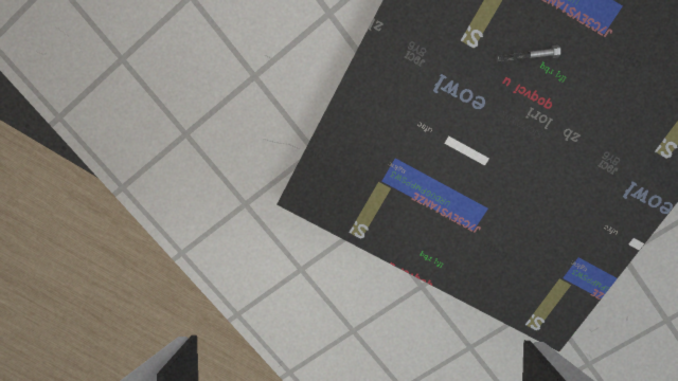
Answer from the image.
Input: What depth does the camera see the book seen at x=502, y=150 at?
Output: 220mm.
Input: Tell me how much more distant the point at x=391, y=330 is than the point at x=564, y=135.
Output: 54mm farther.
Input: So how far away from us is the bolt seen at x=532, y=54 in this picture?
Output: I'd say 205mm.
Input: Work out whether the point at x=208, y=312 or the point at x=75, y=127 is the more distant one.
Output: The point at x=208, y=312, it's more distant.
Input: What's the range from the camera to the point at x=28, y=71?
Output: It's about 243mm away.
